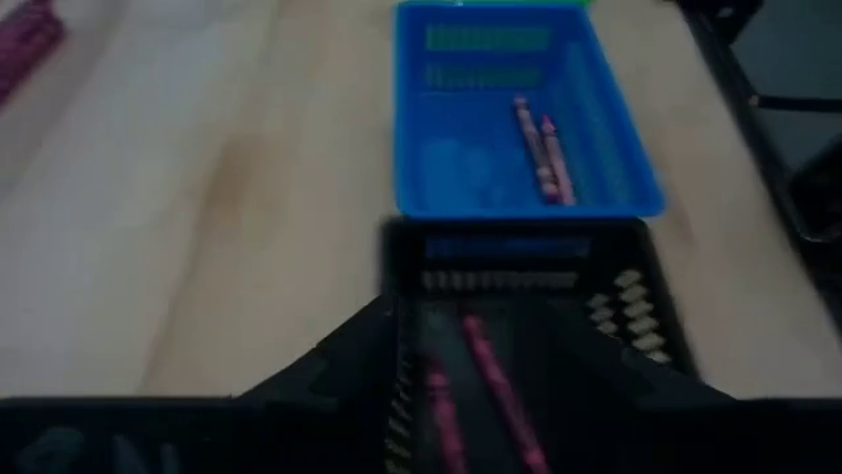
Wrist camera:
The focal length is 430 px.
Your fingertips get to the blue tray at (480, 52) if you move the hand 0.025 m right, 0.076 m up and 0.195 m forward.
